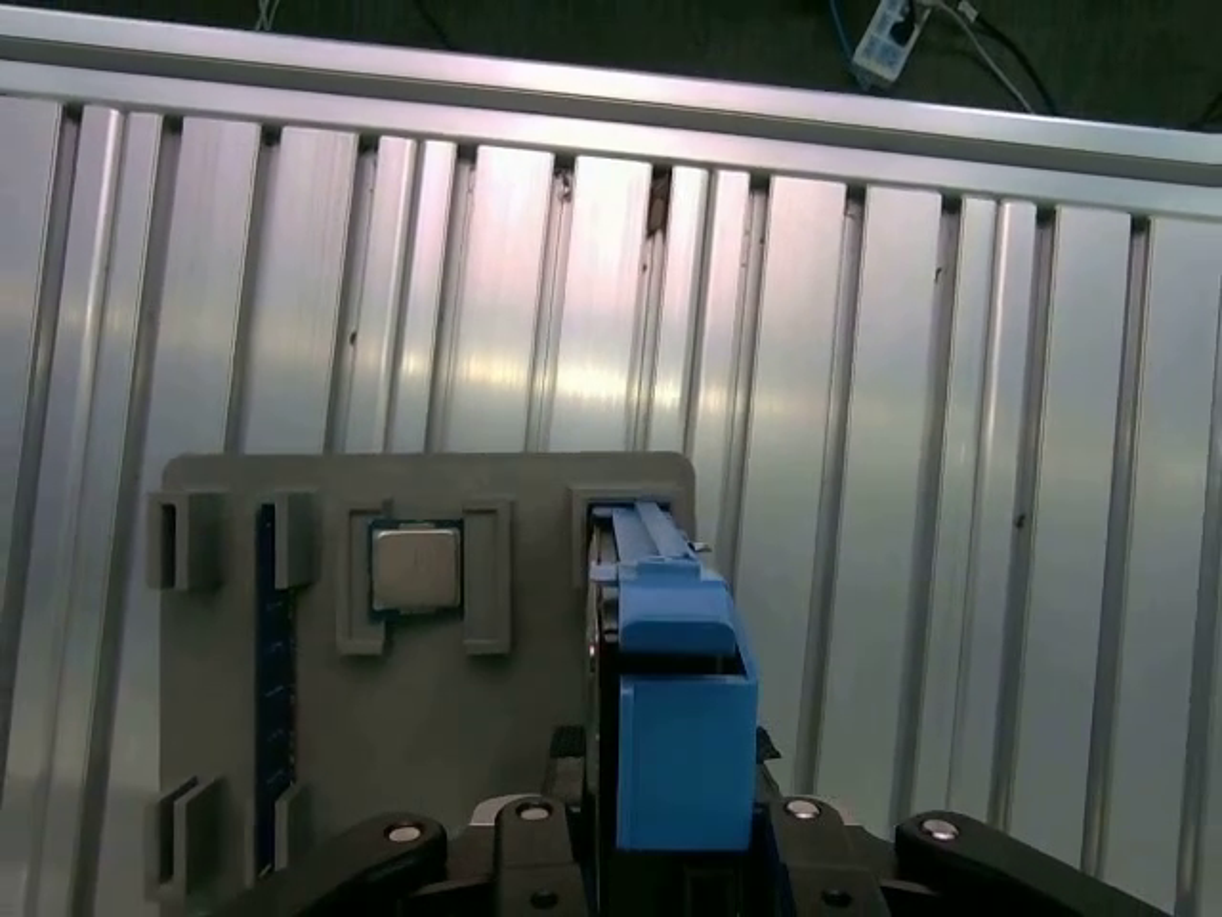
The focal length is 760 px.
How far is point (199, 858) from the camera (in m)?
0.275
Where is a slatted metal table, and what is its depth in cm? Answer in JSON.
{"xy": [917, 383], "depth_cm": 30.8}
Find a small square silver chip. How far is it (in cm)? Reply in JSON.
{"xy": [417, 568], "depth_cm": 28.3}
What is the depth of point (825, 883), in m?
0.092
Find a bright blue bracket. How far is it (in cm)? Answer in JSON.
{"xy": [673, 738], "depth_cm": 11.2}
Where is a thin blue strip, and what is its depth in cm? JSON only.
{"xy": [268, 671], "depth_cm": 27.1}
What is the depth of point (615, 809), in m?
0.117
